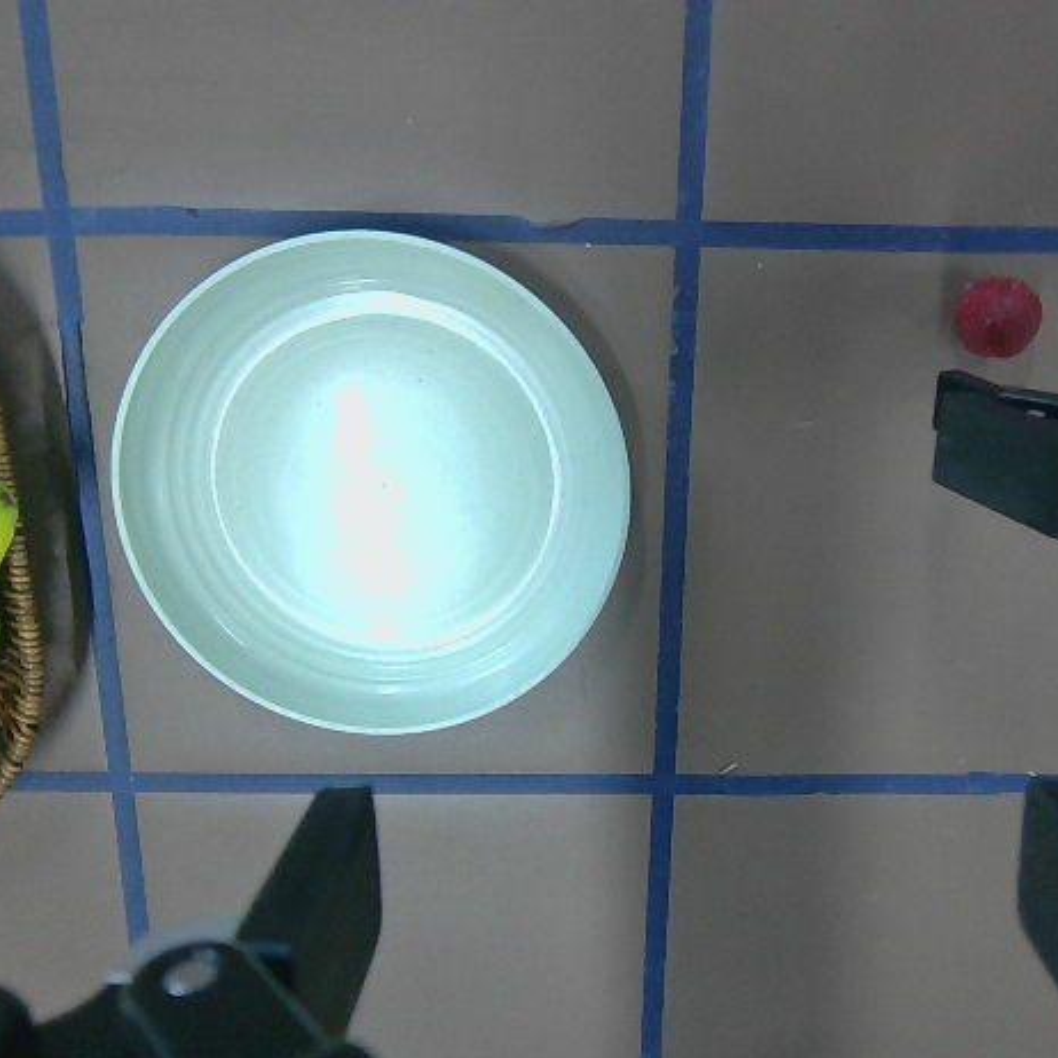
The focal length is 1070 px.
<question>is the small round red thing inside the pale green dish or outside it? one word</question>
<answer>outside</answer>
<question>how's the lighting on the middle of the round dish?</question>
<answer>bright glare, washed out</answer>
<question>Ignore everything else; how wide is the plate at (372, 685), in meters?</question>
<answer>0.20</answer>
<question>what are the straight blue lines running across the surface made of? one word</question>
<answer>tape</answer>
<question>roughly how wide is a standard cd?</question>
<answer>about 12 cm</answer>
